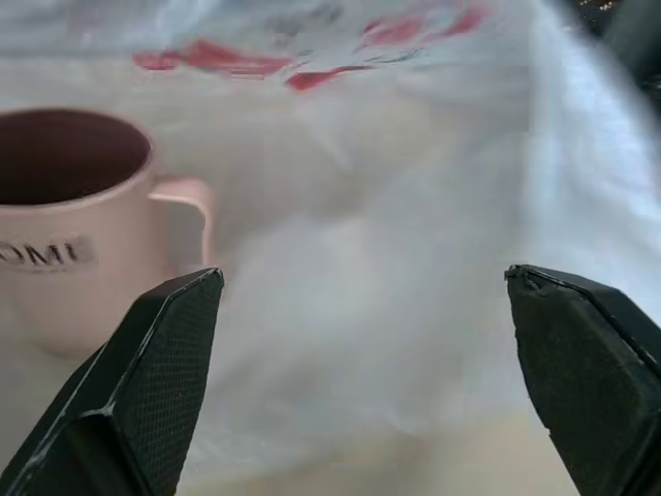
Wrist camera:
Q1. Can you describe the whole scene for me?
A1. A pale pink mug with dark lettering stands on the left, on a surface that looks covered in whitish plastic with some red markings toward the back. Two black gripper fingers reach in from the lower left and right, with nothing held between them. The background is blurry.

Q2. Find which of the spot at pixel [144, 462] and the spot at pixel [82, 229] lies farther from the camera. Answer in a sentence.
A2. Between the spot at pixel [144, 462] and the spot at pixel [82, 229], the one lying at greater depth is the spot at pixel [82, 229].

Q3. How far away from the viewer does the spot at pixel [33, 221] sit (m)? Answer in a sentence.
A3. The range from the camera to the spot at pixel [33, 221] is 0.14 meters.

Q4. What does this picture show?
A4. It shows an open black gripper near a light pink mug on a whitish, plastic-looking covering.

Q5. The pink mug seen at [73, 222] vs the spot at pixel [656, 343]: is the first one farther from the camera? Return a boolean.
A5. true

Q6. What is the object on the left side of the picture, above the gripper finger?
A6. A pale pink mug

